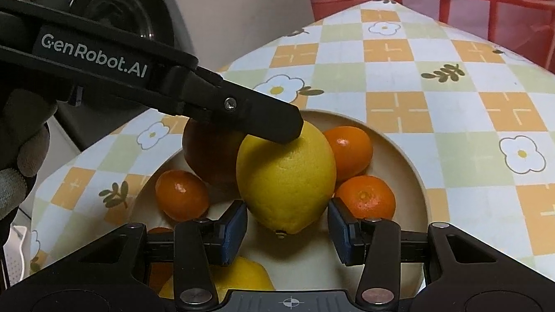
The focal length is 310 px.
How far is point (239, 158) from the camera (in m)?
0.148
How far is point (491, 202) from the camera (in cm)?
16.7
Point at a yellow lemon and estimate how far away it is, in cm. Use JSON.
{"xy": [286, 184], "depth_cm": 13.3}
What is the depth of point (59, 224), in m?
0.239
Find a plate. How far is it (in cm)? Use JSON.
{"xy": [302, 261], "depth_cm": 17.0}
